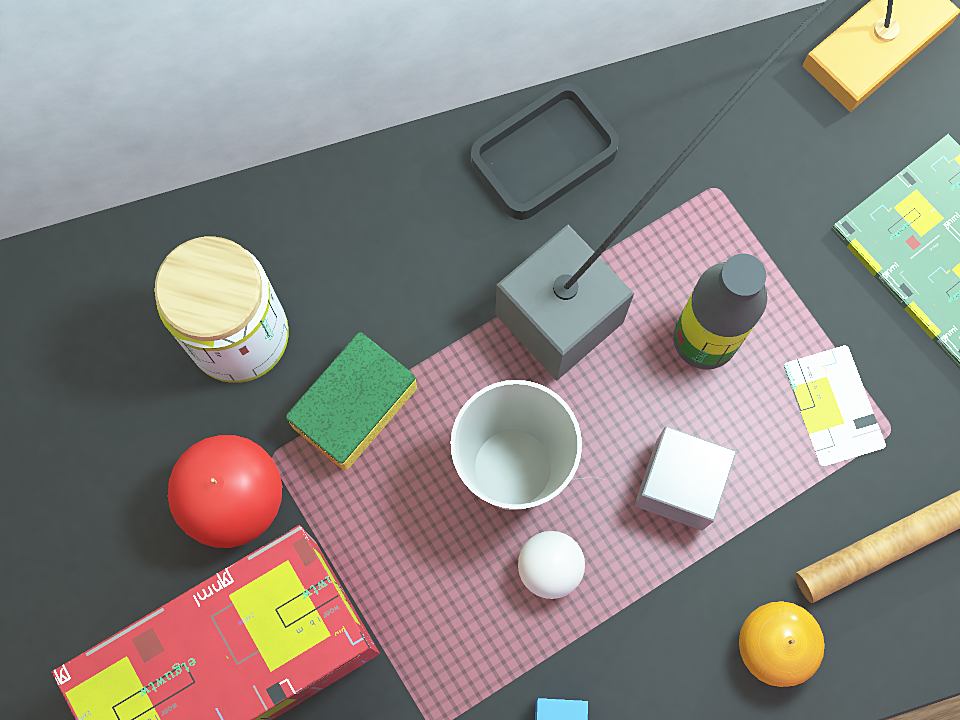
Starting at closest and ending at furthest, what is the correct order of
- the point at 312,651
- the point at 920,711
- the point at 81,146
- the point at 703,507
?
the point at 312,651 → the point at 703,507 → the point at 81,146 → the point at 920,711

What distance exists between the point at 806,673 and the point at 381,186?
500mm

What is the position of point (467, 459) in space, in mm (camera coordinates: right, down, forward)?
(-9, 74, 991)

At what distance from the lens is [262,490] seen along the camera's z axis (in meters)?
0.964

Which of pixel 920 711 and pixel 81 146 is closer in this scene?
pixel 81 146

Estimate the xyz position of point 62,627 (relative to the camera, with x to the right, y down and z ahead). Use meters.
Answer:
(-0.312, 0.200, 1.003)

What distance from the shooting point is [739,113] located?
43.66 inches

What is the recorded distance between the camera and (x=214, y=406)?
3.431ft

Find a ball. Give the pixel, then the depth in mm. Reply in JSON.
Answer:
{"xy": [551, 564], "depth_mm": 965}

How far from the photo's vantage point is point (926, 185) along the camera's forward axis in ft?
3.548

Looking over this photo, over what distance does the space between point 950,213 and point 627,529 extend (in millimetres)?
366

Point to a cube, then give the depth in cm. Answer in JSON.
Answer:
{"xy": [685, 478], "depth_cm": 97.5}

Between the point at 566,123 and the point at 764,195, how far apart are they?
172mm

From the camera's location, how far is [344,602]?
0.918 m

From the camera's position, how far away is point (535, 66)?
139.7cm

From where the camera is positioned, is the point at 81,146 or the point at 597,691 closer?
the point at 597,691

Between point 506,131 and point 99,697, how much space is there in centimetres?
53.2

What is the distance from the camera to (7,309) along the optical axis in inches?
41.96

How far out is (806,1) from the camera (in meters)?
1.451
